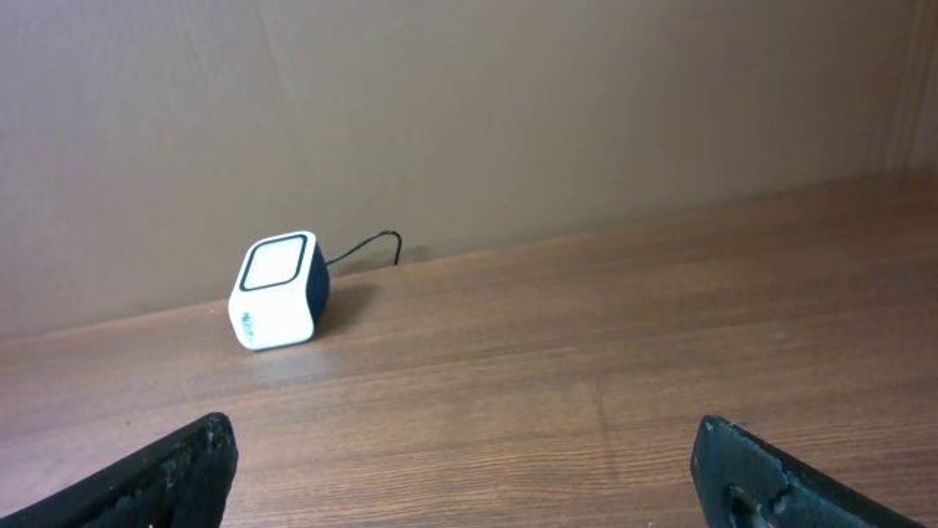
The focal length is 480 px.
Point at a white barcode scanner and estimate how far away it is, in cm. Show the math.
Pixel: (282, 286)
Endpoints: (229, 301), (328, 281)
Apparent span = sqrt((328 - 229)**2 + (301 - 281)**2) = 101 px
Real span ~ 11.0 cm
Depth = focal length * real span / apparent span = 480 * 11.0 / 101 = 52.3 cm
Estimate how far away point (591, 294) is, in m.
0.480
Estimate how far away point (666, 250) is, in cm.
52.8
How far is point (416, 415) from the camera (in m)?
0.376
